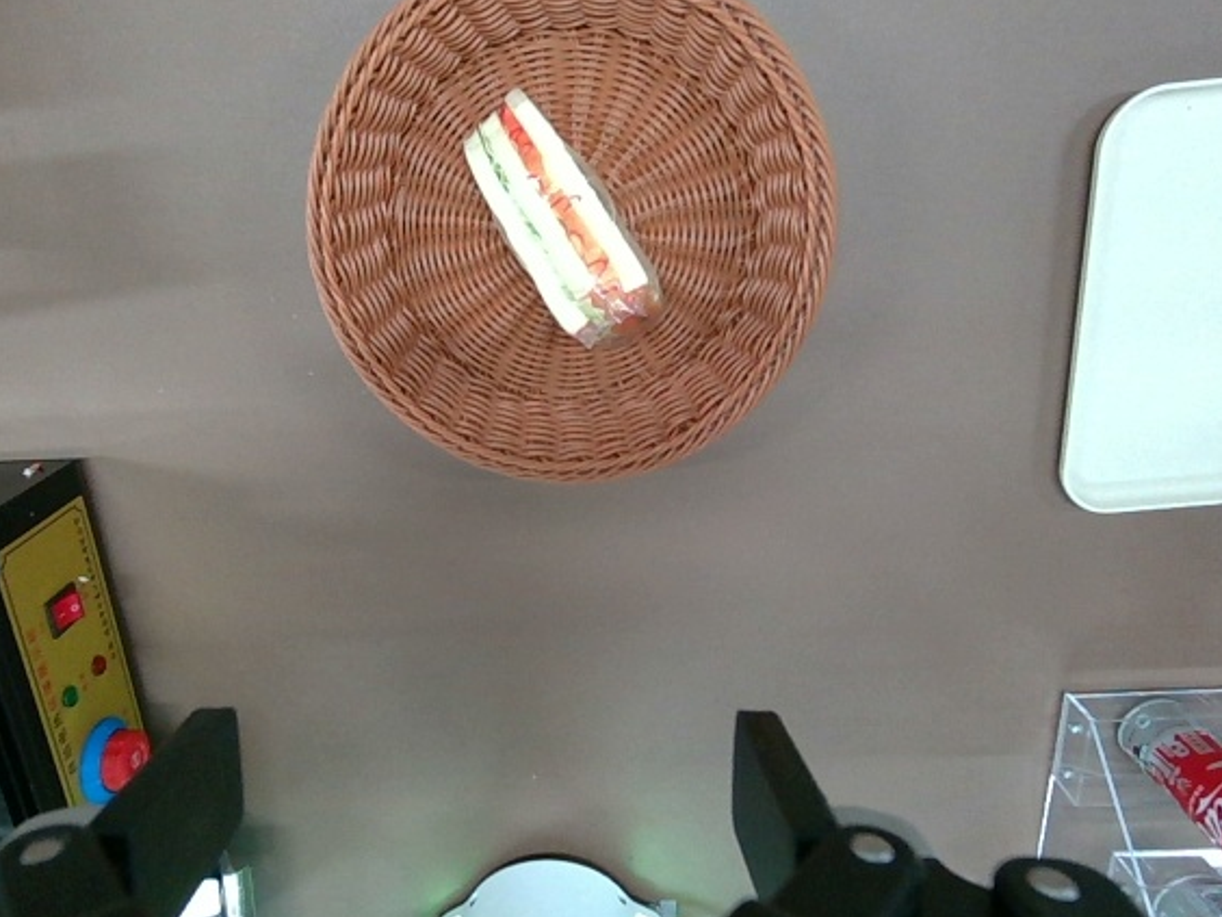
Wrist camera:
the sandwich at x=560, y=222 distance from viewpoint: 42.1 cm
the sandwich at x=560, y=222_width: 5.3 cm
